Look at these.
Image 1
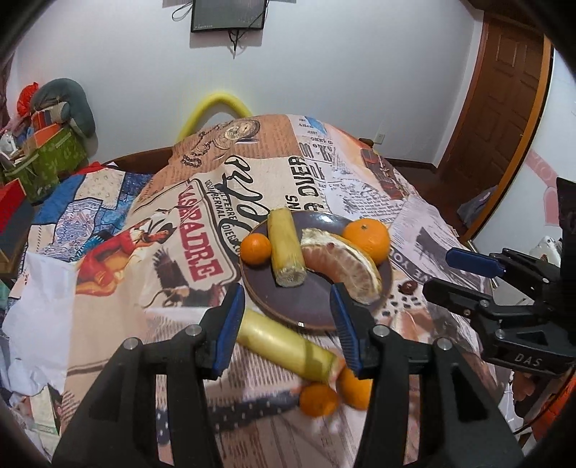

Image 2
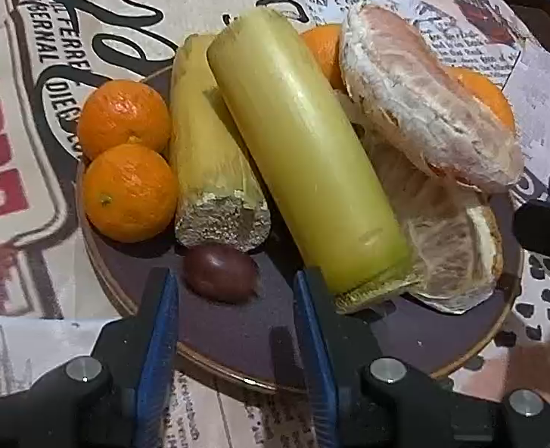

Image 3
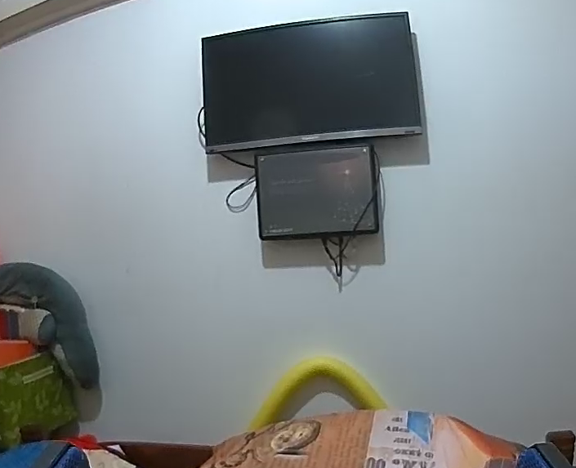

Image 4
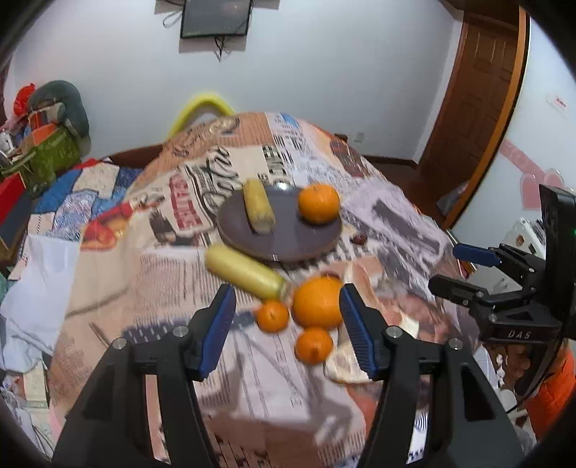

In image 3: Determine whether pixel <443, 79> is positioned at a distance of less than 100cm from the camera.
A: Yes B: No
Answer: B
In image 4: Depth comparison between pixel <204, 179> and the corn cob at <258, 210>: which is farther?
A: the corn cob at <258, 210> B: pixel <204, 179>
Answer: B
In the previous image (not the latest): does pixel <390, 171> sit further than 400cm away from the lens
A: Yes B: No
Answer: B
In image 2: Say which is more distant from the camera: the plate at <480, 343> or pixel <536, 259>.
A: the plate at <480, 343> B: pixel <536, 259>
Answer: B
